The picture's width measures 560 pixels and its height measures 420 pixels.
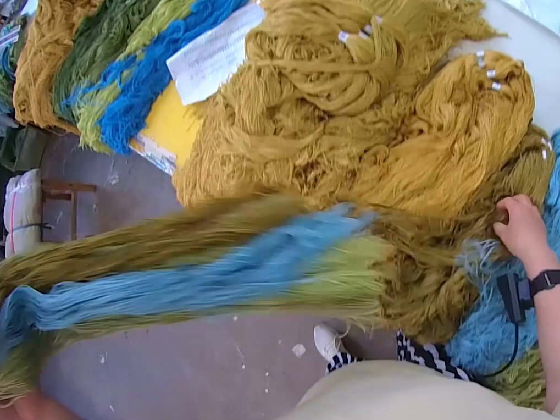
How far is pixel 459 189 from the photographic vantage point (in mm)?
503

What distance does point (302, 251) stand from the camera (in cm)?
36.5

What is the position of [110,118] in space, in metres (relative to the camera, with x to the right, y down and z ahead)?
(-0.439, -0.233, 0.753)

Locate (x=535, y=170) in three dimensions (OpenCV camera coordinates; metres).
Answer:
(0.445, -0.086, 0.475)

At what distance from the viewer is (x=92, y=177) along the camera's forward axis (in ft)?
5.238

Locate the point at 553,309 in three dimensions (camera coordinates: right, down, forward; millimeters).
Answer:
(328, 118, 300)

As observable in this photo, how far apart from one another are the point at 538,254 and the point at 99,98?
1006mm

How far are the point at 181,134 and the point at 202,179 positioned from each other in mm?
184

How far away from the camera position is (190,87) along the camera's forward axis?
0.749 m

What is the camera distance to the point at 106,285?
0.254m

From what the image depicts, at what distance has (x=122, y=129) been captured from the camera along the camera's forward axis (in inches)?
29.82

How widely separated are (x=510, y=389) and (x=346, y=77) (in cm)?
62.5

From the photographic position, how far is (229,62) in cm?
74.3

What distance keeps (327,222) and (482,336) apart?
0.342m

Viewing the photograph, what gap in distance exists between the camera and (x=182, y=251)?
353 mm

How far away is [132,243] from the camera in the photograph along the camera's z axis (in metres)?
0.335
